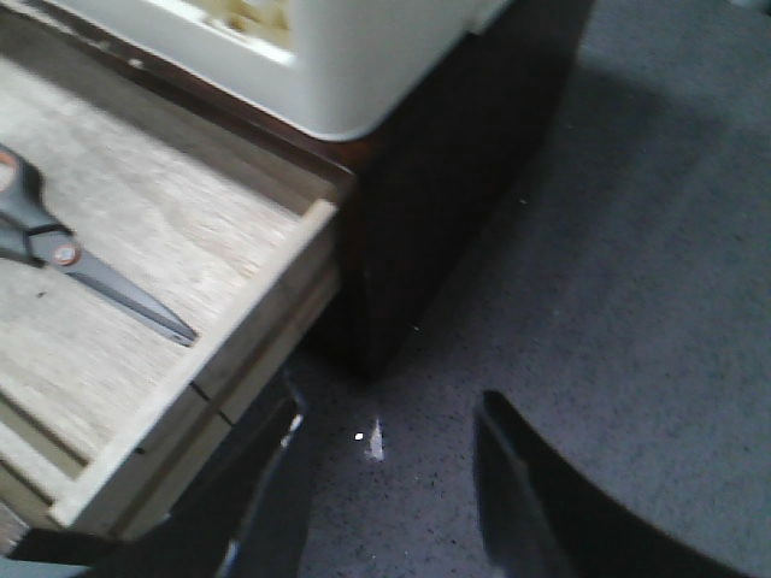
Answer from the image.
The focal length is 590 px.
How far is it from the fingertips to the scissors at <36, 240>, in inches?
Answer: ~9.5 inches
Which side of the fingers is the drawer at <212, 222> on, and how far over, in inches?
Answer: 3.4 inches to the left
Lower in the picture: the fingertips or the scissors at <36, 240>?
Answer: the fingertips
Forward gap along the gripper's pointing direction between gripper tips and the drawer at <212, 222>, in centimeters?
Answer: ~18.4 centimeters
